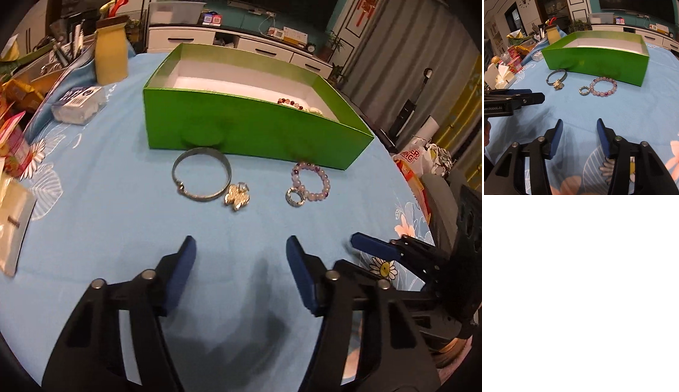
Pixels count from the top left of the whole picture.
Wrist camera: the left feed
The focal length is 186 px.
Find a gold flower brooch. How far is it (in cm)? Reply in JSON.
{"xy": [237, 198], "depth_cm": 16.2}
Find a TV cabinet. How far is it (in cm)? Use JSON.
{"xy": [241, 45], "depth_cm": 135.4}
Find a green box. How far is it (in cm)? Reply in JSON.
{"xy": [250, 126], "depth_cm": 17.4}
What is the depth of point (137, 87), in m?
0.24
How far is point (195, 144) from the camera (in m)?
0.19
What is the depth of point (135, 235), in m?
0.13
